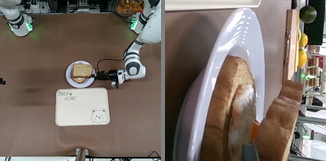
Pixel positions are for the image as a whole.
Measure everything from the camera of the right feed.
Report the depth value at the plate at (241,38). A rough figure will do. -> The distance from the camera to the plate at (241,38) is 24 cm.
Can you see whether the surface at (196,25) or the surface at (166,0) is farther from the camera? -> Depth comparison of the surface at (196,25) and the surface at (166,0): the farther is the surface at (196,25).
At what distance from the camera does the surface at (184,118) appear? A rough figure will do. -> The range from the camera to the surface at (184,118) is 17 cm.
Where along the depth axis is the surface at (280,147), counting from the camera? A rough figure will do. -> The camera sees the surface at (280,147) at a depth of 18 cm.
